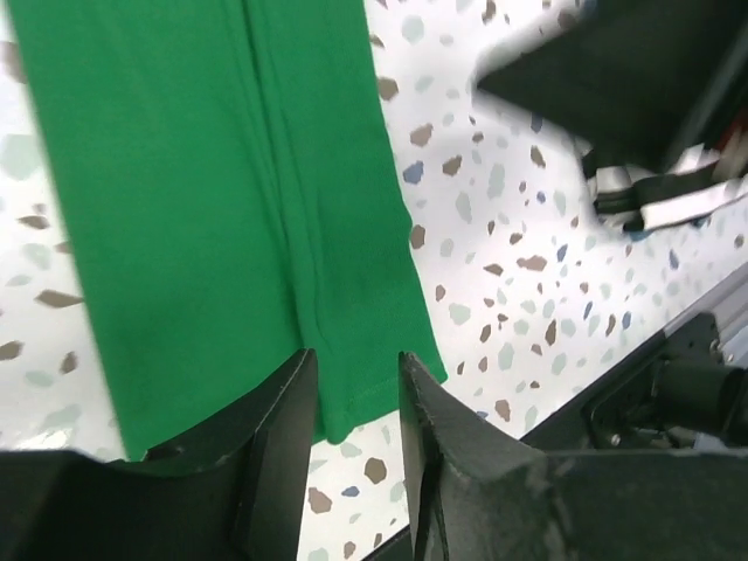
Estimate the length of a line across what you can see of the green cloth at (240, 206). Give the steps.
True size: about 17.9 cm
Edge pixels: (71, 244), (394, 172)
Apparent size = sqrt((394 - 71)^2 + (244 - 172)^2) = 331 px
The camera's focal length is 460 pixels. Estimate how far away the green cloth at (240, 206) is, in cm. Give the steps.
Distance from the camera = focal length * true size / apparent size = 460 * 17.9 / 331 = 24.9 cm
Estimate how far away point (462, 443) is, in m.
0.077
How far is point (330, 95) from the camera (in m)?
0.266
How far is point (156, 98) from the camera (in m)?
0.224
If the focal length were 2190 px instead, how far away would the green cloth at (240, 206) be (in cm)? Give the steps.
Distance from the camera = focal length * true size / apparent size = 2190 * 17.9 / 331 = 118.4 cm
